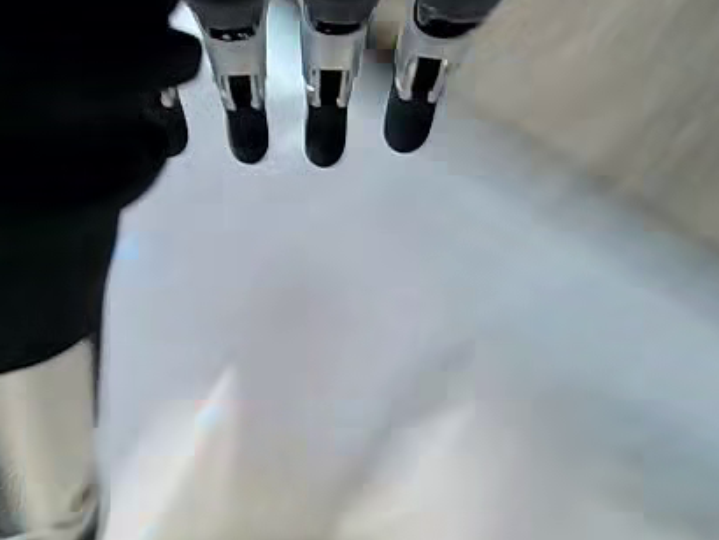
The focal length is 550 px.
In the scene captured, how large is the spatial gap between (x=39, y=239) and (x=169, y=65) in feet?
0.077

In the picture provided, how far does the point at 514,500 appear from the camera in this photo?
0.299 metres

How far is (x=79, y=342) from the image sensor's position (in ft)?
0.211

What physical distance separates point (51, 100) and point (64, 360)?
3.2 cm

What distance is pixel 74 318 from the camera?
2.42 inches

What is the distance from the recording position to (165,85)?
0.061 m

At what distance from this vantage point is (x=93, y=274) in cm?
6.3

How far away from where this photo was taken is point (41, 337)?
0.191 feet

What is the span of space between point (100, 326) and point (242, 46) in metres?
0.115

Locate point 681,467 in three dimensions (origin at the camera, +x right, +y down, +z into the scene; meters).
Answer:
(0.154, 0.096, 0.293)

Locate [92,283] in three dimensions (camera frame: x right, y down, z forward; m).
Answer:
(-0.032, 0.002, 0.063)

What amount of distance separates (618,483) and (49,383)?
29.5cm

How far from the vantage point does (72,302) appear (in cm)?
6.0

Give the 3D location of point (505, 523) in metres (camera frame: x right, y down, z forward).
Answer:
(0.073, 0.129, 0.292)

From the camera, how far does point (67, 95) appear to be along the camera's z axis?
49 millimetres

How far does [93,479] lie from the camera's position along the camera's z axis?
0.259 ft
